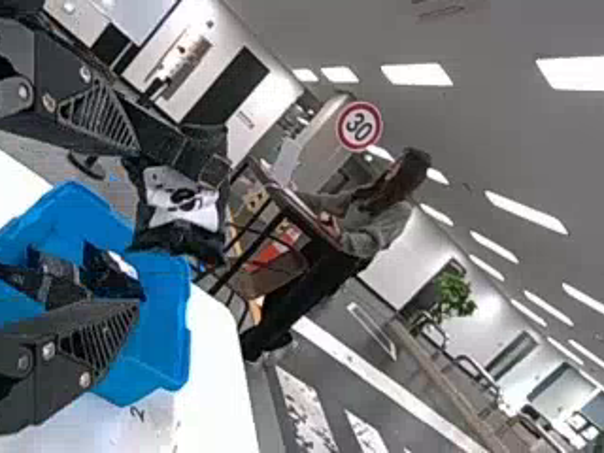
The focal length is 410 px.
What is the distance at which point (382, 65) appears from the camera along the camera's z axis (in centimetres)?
470.4

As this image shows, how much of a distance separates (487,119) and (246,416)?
4123 millimetres

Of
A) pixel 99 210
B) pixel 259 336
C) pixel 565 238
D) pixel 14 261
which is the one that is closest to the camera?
pixel 14 261

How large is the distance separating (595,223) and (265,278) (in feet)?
12.071

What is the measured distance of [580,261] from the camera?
5264 mm

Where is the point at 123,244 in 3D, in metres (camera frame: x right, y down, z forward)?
(-0.290, 0.029, 0.646)

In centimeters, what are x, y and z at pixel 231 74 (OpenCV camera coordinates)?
(-126.3, -268.9, 714.6)

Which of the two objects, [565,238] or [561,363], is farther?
[561,363]

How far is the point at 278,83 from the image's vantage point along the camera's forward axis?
736.3cm

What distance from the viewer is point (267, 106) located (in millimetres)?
7395

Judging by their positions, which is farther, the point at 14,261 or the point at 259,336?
the point at 259,336

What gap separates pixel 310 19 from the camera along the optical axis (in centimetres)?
518.7

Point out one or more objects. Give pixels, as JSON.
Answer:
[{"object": "black package", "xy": [185, 202]}]

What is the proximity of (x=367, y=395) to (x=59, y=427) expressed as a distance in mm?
3781

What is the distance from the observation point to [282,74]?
7356mm

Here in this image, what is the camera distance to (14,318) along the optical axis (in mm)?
352

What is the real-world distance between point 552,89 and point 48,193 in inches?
134.31

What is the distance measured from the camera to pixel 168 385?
0.407 m
